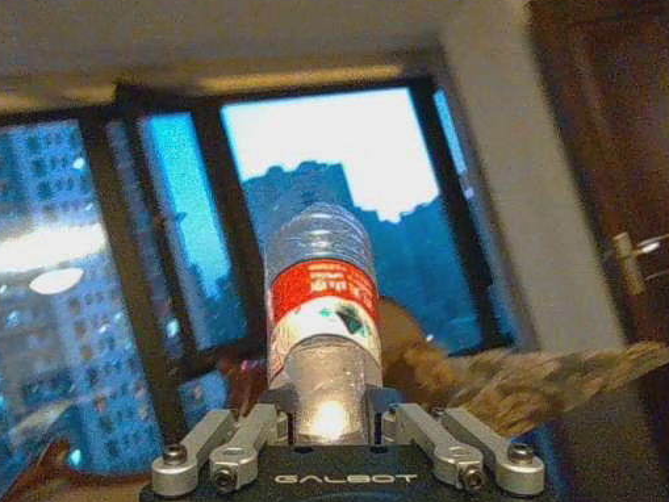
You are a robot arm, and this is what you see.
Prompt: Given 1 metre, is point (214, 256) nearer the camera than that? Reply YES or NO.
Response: NO

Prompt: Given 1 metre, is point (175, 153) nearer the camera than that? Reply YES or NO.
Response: NO

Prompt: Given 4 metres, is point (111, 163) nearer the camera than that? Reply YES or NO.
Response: YES

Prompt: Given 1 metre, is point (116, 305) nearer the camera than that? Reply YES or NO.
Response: NO

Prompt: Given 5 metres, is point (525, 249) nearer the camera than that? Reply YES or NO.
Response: YES

